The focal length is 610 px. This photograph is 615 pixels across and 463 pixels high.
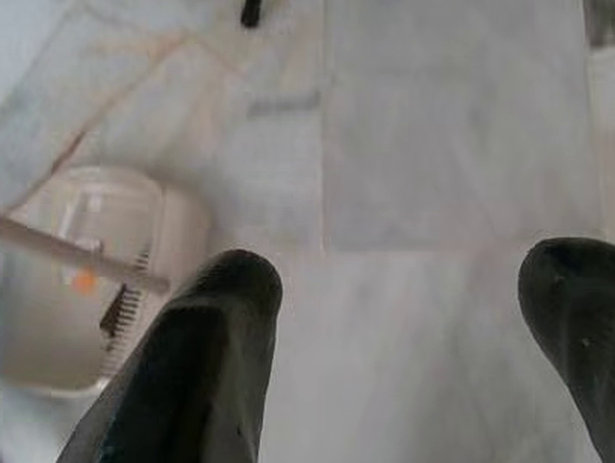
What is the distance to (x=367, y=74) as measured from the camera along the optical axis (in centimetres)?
78.0

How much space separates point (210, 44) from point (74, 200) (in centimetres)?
27.2

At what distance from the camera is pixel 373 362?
0.685 m

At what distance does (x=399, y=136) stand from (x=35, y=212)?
0.480 m

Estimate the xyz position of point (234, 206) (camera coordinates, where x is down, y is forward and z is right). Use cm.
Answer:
(-3.1, 76.4, -8.9)

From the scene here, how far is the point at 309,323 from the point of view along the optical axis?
0.710m

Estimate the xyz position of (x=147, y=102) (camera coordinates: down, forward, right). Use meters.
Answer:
(-0.171, 0.830, -0.212)

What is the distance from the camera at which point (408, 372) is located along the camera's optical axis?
676mm

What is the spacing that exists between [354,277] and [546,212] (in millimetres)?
235

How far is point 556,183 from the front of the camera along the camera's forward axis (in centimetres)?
70.0

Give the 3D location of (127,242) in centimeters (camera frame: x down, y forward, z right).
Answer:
(1.4, 76.4, -22.0)

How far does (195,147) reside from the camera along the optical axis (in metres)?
0.797

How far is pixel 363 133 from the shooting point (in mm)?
758

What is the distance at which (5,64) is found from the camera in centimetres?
89.1

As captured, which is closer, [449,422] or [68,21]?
[449,422]

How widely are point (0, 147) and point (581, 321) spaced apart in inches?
35.77

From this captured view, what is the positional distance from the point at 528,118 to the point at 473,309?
0.241 meters

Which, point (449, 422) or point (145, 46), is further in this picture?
point (145, 46)

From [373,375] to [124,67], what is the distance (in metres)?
0.530

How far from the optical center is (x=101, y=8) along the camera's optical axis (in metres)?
0.883
